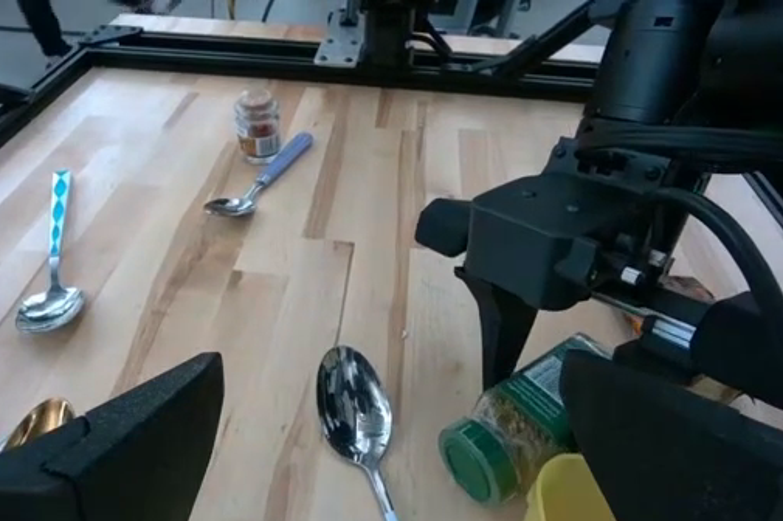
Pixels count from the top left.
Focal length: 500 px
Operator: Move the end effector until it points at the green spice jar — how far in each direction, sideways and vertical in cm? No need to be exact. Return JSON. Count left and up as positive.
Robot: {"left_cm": -6, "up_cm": -10}
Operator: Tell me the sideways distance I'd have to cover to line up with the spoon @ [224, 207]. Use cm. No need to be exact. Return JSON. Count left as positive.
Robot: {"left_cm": 11}
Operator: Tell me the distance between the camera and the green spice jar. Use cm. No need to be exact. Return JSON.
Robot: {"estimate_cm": 24}
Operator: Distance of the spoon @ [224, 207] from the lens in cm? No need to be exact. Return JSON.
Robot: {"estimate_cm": 41}
